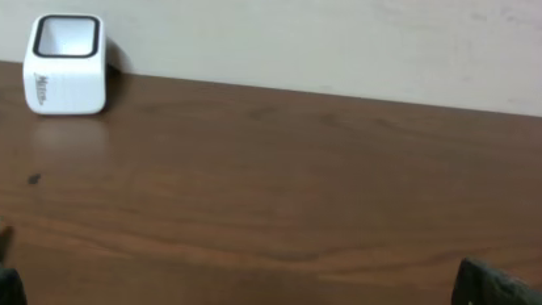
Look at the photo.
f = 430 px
When the scanner is dragged toward the photo's centre, which side of it trails, left or right? -> left
Say someone nudges the scanner straight toward the middle of the picture. Would it slide left or right? -> right
